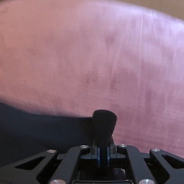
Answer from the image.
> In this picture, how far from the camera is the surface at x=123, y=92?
Approximately 28.9 centimeters
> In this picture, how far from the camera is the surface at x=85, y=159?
Approximately 8.6 centimeters
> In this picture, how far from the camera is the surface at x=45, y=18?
Approximately 59.0 centimeters
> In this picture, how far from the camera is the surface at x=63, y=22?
Approximately 55.0 centimeters
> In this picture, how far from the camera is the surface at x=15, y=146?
Approximately 16.4 centimeters
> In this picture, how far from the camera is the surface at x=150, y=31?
Approximately 55.6 centimeters
